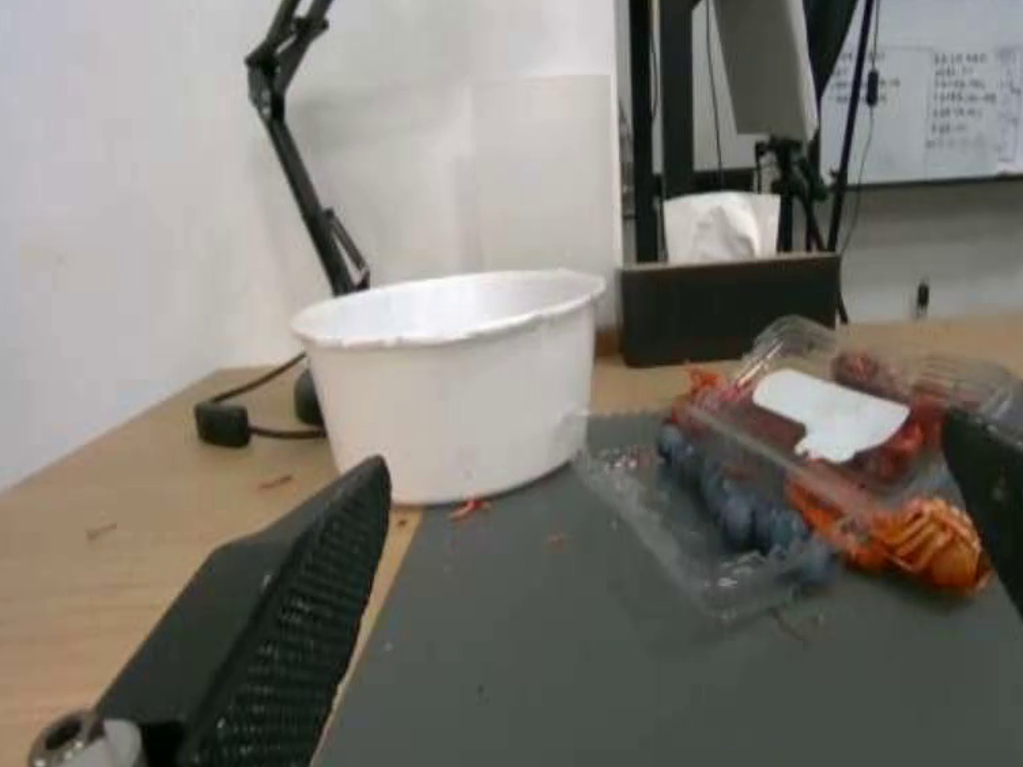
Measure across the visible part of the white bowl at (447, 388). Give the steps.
True span ≈ 18.1 cm
Edges: (323, 406), (591, 369)
Apparent span = √((591 - 323)² + (406 - 369)²) = 271 px
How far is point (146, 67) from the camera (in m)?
0.73
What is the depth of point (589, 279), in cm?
53.8
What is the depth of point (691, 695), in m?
0.27
